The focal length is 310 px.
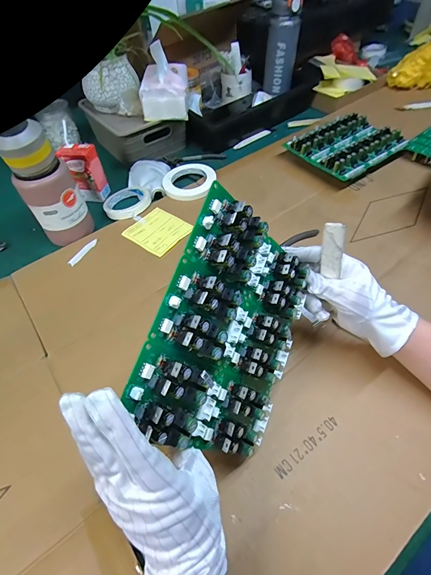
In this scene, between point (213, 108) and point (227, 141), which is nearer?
point (227, 141)

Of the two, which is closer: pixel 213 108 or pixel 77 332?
pixel 77 332

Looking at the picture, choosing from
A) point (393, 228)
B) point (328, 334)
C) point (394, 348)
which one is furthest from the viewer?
point (393, 228)

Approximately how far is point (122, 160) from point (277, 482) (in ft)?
2.377

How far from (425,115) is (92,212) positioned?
87.9 cm

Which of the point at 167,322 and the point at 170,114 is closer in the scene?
the point at 167,322

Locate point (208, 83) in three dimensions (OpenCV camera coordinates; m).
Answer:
(-0.019, -0.571, 0.868)

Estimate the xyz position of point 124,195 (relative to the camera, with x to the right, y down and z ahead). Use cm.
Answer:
(-19.3, -19.5, 66.0)

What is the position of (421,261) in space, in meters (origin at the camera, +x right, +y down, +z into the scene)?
(0.333, -0.042, 0.504)

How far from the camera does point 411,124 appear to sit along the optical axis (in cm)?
84.9

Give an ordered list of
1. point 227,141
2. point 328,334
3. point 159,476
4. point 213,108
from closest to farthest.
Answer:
point 159,476
point 328,334
point 227,141
point 213,108

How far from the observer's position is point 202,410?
0.880 ft

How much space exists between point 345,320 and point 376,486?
0.564ft

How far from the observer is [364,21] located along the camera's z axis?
3.427 feet

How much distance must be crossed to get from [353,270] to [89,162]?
0.525m

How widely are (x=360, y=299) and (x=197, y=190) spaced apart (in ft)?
1.330

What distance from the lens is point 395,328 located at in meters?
0.336

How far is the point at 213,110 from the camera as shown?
0.870 meters

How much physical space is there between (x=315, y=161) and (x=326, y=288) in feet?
1.326

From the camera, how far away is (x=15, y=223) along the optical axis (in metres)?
0.643

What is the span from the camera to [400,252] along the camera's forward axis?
1.691 ft

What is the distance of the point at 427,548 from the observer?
1.191 feet

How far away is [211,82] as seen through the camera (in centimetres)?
86.9
